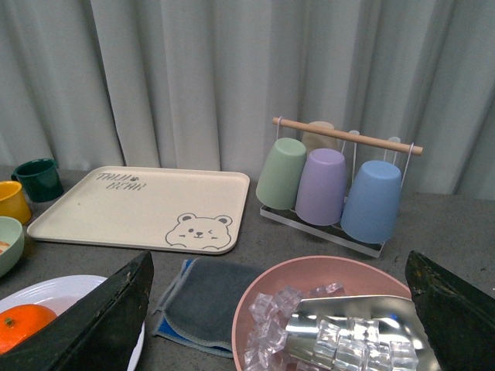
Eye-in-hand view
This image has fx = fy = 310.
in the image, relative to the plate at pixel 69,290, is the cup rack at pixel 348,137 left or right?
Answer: right
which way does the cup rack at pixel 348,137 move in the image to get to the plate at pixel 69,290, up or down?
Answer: down
